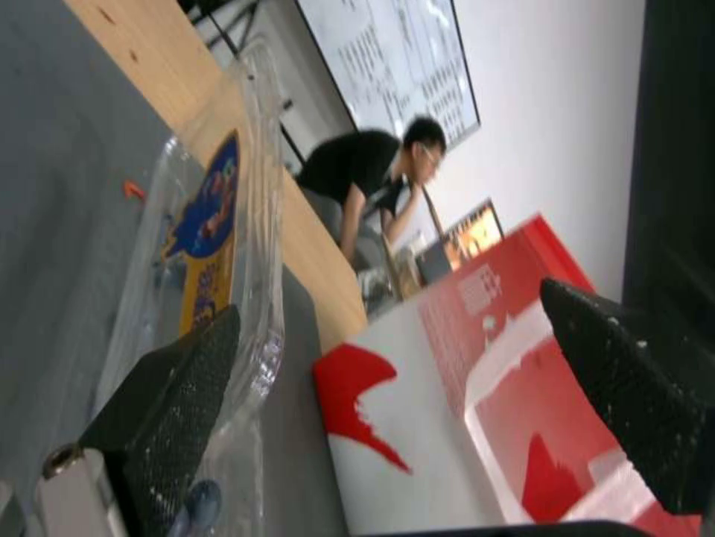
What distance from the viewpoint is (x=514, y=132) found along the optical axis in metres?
3.111

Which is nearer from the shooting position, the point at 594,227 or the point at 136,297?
the point at 136,297

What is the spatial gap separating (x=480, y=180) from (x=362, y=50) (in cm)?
146.3

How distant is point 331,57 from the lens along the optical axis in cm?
246.0

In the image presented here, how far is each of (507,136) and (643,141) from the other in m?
1.369

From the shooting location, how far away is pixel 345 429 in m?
0.387

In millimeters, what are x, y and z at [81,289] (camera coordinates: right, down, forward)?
(-152, 7, 198)

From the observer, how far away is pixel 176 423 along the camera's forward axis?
7.7cm

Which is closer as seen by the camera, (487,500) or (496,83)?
(487,500)

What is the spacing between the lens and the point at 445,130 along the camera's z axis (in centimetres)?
299.6

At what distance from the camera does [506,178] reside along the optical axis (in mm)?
3356

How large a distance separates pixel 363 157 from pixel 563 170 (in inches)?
97.51

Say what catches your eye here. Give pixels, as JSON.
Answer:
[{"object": "lid", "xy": [238, 186]}]

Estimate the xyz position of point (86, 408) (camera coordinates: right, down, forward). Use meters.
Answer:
(-0.133, 0.050, 0.176)

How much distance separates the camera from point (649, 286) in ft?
13.266

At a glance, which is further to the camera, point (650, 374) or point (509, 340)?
point (509, 340)

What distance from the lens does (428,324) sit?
0.386m

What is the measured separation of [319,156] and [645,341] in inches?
78.70
